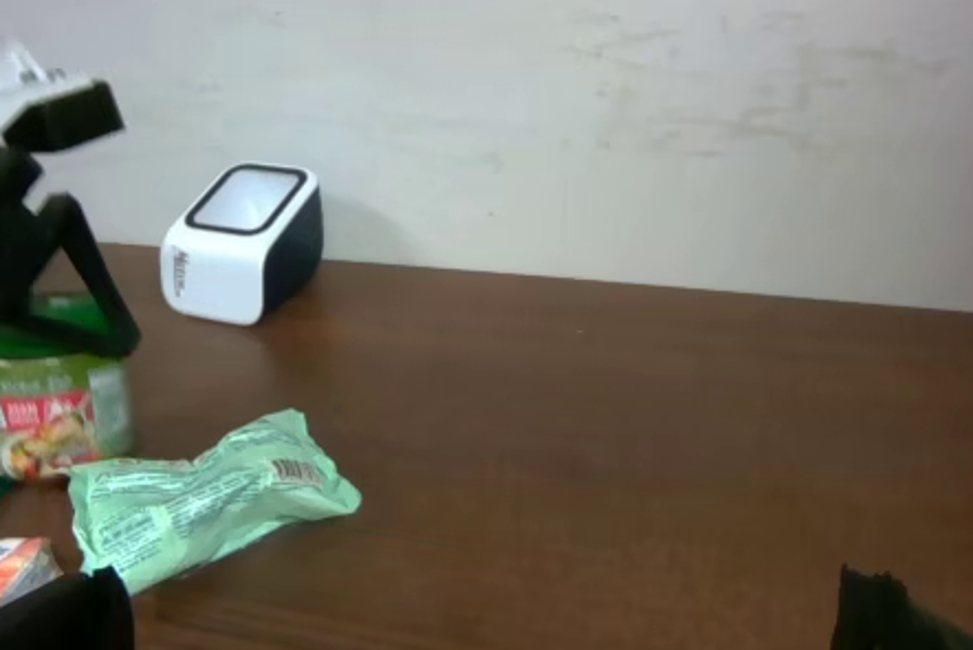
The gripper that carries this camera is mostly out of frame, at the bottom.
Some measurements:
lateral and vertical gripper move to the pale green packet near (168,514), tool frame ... Left 5 inches; down 4 inches.
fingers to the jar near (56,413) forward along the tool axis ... 9 inches.
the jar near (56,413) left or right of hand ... Left.
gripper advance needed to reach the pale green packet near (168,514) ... 7 inches.
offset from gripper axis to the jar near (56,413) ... Left 8 inches; down 4 inches.
